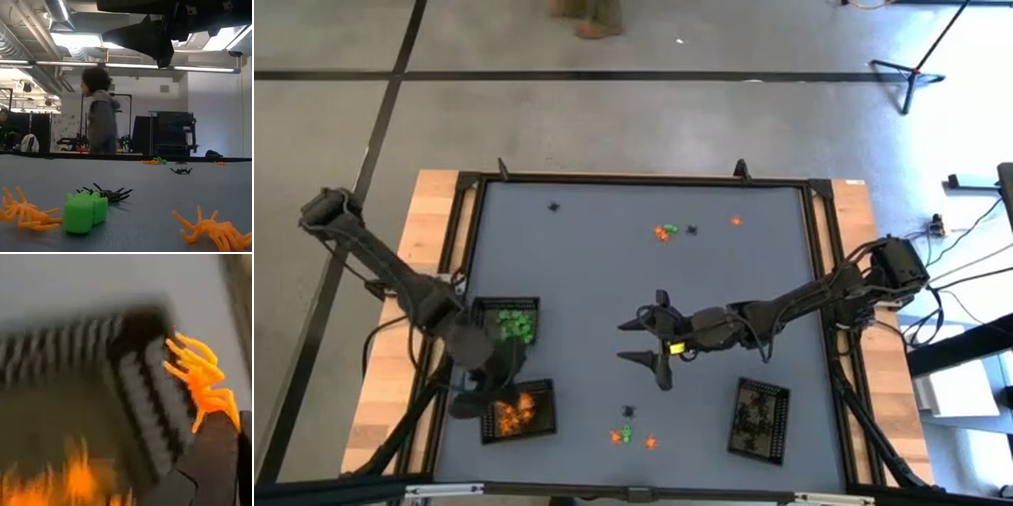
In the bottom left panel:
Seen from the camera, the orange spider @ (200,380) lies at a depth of 11.4 cm.
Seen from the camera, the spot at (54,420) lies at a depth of 22.4 cm.
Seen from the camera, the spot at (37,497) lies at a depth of 20.7 cm.
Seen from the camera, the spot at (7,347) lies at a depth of 18.2 cm.
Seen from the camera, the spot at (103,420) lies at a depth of 23.5 cm.
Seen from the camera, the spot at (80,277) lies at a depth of 24.9 cm.
